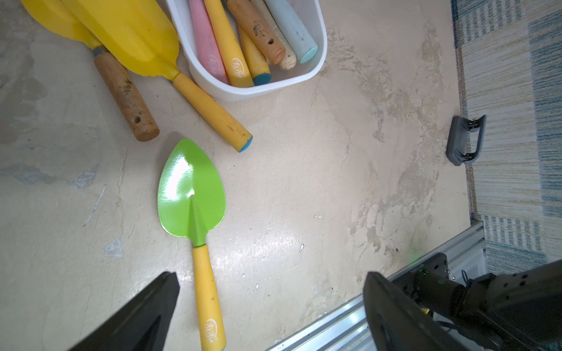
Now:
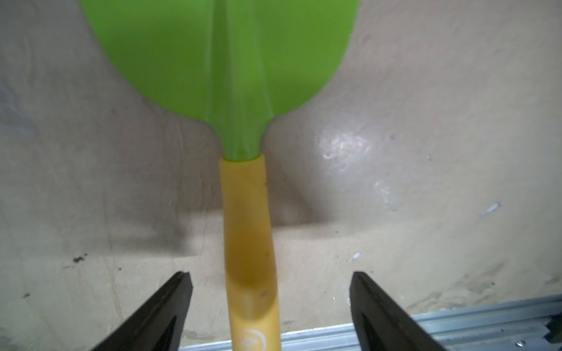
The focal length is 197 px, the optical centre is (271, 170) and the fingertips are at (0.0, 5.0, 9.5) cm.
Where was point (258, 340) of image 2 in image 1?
[213, 325]
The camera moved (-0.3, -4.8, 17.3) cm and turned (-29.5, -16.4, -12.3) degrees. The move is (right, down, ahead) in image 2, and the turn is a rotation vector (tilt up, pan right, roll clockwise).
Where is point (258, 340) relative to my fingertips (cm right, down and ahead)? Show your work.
Same point in image 1: (213, 325)
Lens distortion: small
Without the rotation = (213, 325) rotated by (29.5, 16.4, 12.3) degrees = (262, 191)
Disparity in y = 191 - 340 = -149 px
Pixels from centre = 191 - 170 = 21 px
Depth = (focal length * move down - pixels from centre * move ahead) / disparity = (197 * (-4.8) - 21 * 17.3) / (-149) = (-945.6 - 363.3) / (-149) = -1308.9 / (-149) = 8.8 cm
Right of the camera ~ -0.6 cm
Down from the camera ~ 7.1 cm
From the fingertips = (right, down, depth) - fingertips = (-0.6, 7.1, 8.8) - (0.0, 5.0, 9.5) = (-0.6, 2.1, -0.7) cm
If I closed now, would that point be between the fingertips? maybe
